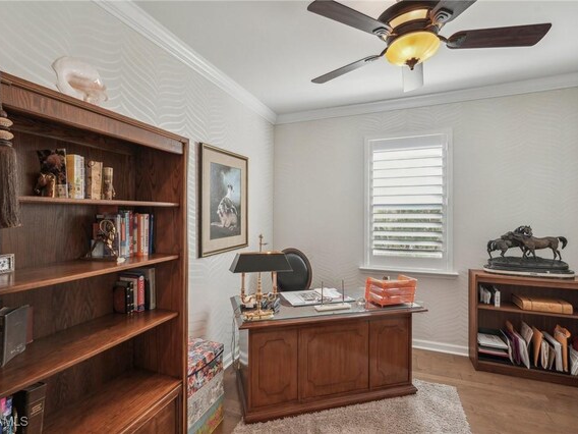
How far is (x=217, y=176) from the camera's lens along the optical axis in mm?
2809

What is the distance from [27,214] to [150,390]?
1083 mm

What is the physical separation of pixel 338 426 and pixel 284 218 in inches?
95.0

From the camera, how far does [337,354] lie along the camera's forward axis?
2.30 metres

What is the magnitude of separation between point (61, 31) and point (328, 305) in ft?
7.79

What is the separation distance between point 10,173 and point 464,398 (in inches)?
124

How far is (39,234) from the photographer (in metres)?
1.37

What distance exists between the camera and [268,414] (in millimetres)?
2127

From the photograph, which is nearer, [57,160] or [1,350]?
[1,350]

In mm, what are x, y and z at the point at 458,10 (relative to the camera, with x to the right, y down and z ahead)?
(751, -914, 1353)

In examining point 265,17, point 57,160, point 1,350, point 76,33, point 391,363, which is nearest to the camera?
point 1,350

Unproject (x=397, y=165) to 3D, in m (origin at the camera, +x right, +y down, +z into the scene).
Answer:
(1.24, -0.59, 3.48)

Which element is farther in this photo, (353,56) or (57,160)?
(353,56)

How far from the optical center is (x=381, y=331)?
93.8 inches

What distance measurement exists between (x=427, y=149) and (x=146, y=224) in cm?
298

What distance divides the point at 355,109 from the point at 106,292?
10.4 feet

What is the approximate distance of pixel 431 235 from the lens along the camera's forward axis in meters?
3.34

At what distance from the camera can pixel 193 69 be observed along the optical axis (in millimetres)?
2467

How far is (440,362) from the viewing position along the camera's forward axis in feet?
10.1

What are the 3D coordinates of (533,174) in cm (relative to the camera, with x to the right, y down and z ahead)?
(242, -42, 303)

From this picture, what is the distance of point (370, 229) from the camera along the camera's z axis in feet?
11.8

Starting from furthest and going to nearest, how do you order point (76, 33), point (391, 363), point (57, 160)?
point (391, 363) > point (76, 33) > point (57, 160)
